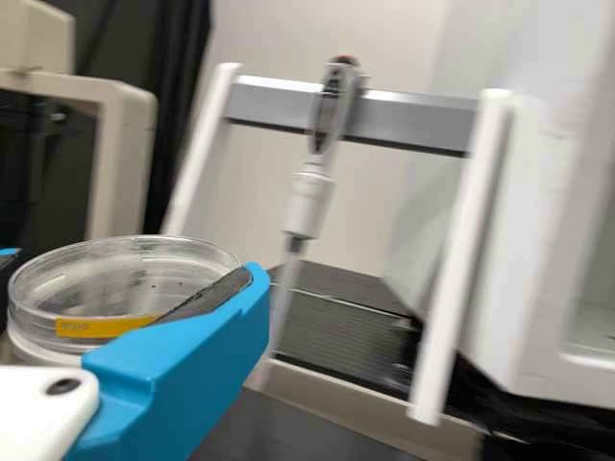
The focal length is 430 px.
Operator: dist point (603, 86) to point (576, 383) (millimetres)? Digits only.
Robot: 220
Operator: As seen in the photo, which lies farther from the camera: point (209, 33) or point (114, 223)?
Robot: point (209, 33)
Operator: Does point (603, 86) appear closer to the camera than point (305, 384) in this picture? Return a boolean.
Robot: true
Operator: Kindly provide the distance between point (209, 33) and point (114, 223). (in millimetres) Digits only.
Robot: 942
